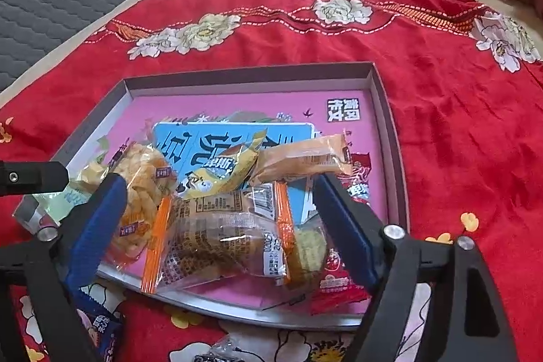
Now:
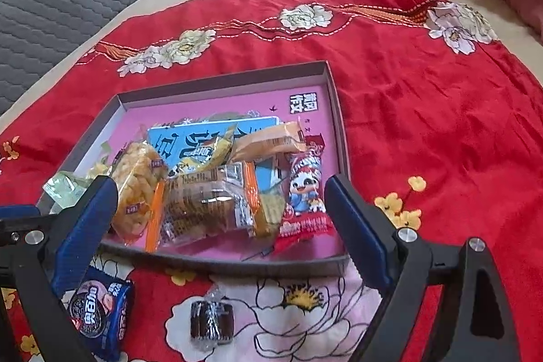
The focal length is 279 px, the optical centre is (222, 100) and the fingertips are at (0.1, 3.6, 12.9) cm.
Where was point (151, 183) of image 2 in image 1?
[154, 198]
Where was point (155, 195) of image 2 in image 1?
[159, 214]
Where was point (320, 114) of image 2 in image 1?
[364, 127]
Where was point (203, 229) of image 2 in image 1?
[217, 269]
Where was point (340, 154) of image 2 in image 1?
[391, 181]
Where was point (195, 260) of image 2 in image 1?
[203, 306]
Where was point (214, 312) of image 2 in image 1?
out of view
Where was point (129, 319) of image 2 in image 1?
[116, 360]
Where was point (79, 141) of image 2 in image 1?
[75, 130]
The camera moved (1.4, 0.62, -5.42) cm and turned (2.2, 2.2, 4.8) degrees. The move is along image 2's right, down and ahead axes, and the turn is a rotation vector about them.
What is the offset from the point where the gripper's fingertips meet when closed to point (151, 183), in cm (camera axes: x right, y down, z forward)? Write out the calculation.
Same point in image 1: (154, 198)
Lens distortion: small
Without the rotation = (154, 198) rotated by (-2.2, -2.2, -4.8) degrees = (151, 217)
Shift in y = 217 − 183 = 34 px
Pixels from centre = 217 − 100 = 117 px
Depth = (focal length × move down − pixels from centre × move ahead) / shift = (279 × 0.62 − 117 × (-5.42)) / 34 = (172.98 − (-634.14)) / 34 = 807.12 / 34 = 23.7 cm
Right of the camera ≈ -6.4 cm
Down from the camera ≈ 7.5 cm
Offset = (right, down, depth) − fingertips = (-6.4, 7.5, 23.7) − (0.1, 3.6, 12.9) = (-6.5, 3.9, 10.8) cm
Is that point where the fingertips would close? no
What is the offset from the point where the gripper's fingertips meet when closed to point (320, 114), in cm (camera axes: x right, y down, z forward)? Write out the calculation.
Same point in image 1: (364, 127)
Lens distortion: too large to triangulate
Depth ≈ 27.4 cm
Right of the camera ≈ 10.1 cm
Down from the camera ≈ 1.5 cm
Offset = (right, down, depth) − fingertips = (10.1, 1.5, 27.4) − (0.1, 3.6, 12.9) = (10.0, -2.1, 14.5) cm
Is that point where the fingertips would close? no
